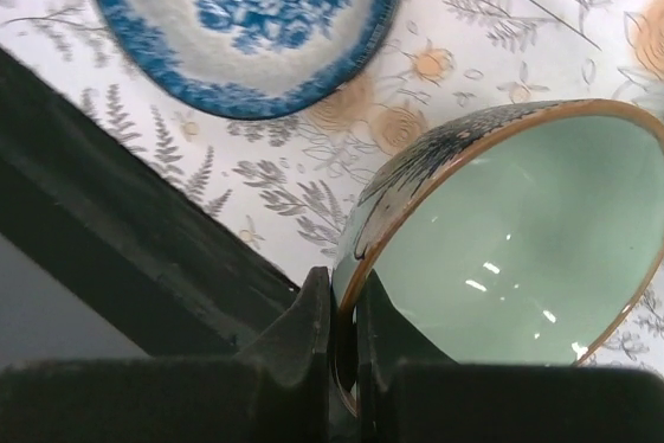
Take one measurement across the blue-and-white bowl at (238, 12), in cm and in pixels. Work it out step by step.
Actual size ≈ 11.0 cm
Edges: (107, 24), (389, 24)
Size in pixels = 389 − 107 = 282 px
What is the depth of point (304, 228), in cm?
28.2
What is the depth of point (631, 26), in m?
0.22
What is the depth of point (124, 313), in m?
0.33
